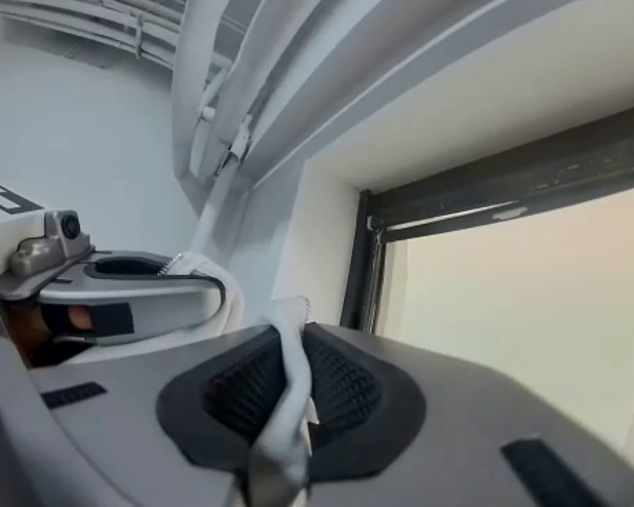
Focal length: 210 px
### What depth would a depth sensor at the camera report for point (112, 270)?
10.9cm

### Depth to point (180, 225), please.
129.9cm

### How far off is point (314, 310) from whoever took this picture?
63.5cm

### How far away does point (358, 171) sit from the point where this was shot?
65.1cm

